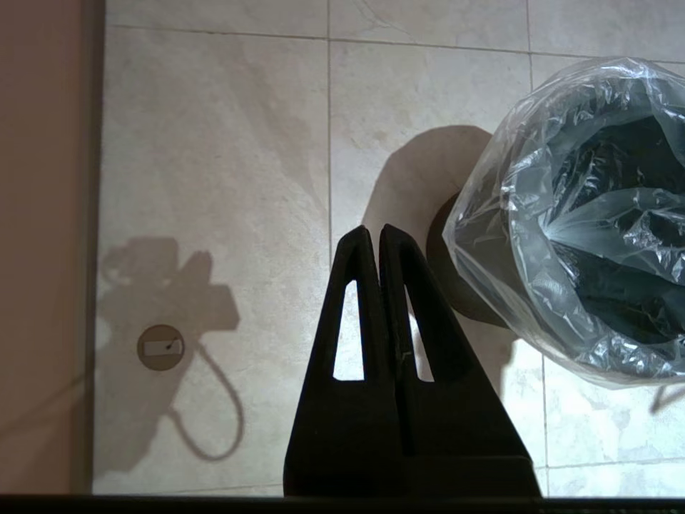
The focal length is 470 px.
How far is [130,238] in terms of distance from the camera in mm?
591

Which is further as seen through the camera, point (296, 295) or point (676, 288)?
point (296, 295)

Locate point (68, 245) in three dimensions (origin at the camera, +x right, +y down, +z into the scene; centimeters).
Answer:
(-31.8, -1.3, 52.9)

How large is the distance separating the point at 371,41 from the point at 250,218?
0.308 m

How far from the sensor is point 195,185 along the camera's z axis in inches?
24.09

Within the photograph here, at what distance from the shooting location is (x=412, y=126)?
2.186ft

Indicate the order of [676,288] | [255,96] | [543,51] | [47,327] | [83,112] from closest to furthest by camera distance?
[676,288] → [47,327] → [83,112] → [255,96] → [543,51]

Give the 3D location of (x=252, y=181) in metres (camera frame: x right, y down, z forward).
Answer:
(-0.123, -0.101, 0.625)

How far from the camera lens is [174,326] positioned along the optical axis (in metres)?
0.591

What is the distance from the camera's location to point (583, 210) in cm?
48.2

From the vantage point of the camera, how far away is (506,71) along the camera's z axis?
0.693 metres

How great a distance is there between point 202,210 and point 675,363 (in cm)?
53.0

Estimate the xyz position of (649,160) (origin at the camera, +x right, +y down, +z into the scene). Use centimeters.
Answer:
(28.8, -9.1, 44.1)

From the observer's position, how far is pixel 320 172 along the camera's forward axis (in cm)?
64.2

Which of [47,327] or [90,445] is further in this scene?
[90,445]

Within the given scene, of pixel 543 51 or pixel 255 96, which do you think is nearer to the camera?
pixel 255 96

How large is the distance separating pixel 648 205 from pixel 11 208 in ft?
1.919

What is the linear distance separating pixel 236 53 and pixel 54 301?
394mm

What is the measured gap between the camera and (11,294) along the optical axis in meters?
0.415

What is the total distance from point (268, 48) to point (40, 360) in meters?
0.481

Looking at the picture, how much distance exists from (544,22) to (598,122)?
41.0 centimetres

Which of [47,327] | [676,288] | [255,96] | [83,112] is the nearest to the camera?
[676,288]

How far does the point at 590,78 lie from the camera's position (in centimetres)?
37.0
